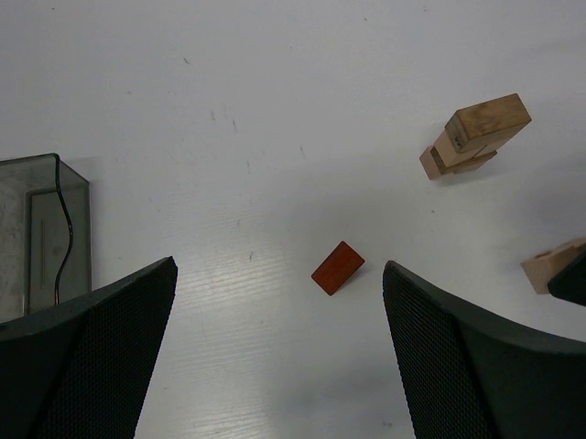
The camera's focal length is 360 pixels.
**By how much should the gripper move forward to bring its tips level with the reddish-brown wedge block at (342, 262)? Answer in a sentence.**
Only counting the approach direction, the reddish-brown wedge block at (342, 262) is forward of the fingertip plane by 11.4 centimetres.

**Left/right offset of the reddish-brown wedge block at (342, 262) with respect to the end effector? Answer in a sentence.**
The lateral offset of the reddish-brown wedge block at (342, 262) from the gripper fingertips is 5.5 centimetres right.

